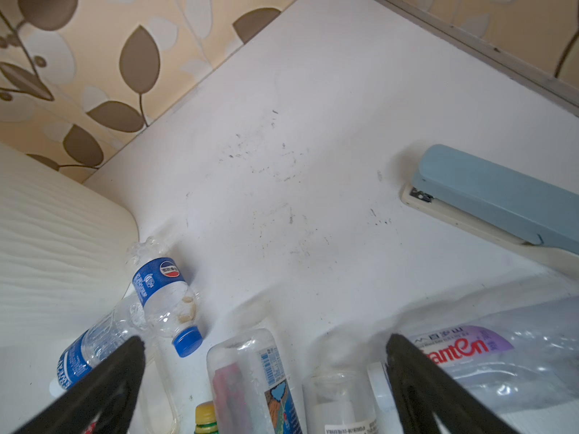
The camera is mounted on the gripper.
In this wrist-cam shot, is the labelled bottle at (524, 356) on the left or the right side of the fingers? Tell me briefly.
Right, I think.
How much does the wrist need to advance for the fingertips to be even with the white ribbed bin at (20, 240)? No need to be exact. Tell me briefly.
6 inches forward.
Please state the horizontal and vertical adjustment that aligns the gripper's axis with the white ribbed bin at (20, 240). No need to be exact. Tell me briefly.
Shift 10 inches to the left and 2 inches down.
